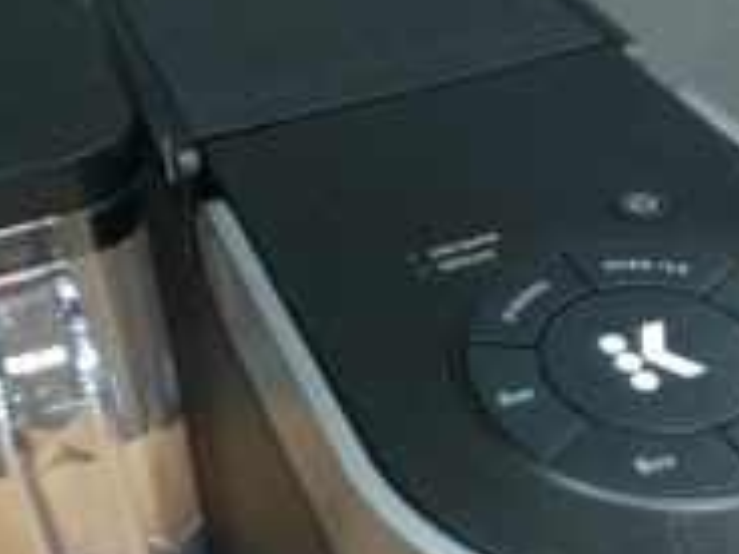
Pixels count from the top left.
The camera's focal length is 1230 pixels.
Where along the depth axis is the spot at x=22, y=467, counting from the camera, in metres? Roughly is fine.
Roughly 0.28 m

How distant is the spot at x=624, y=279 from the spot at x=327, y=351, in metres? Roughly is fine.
Roughly 0.06 m

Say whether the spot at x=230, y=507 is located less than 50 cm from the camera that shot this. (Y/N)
Y

